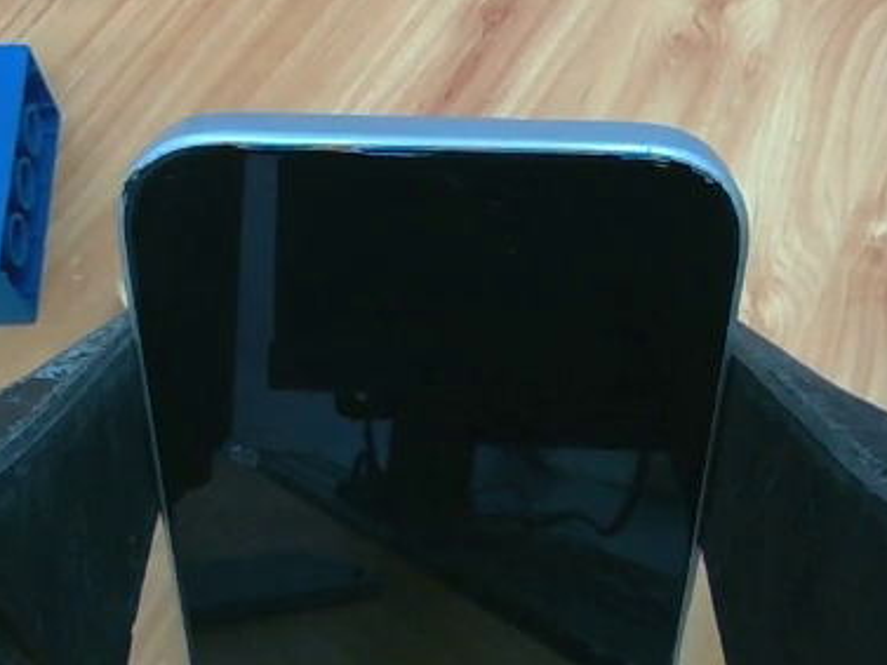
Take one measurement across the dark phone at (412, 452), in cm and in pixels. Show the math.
Real span ≈ 6.7 cm
Edge pixels: (161, 452), (707, 452)
Span in pixels = 707 - 161 = 546 px
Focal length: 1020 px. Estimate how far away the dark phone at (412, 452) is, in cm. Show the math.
Distance from the camera = focal length × real span / span in pixels = 1020 × 6.7 / 546 = 12.5 cm
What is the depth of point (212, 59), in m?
0.295
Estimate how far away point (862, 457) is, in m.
0.092
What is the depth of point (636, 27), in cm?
31.0
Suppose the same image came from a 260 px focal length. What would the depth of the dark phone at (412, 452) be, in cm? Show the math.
Distance from the camera = focal length × real span / span in pixels = 260 × 6.7 / 546 = 3.2 cm
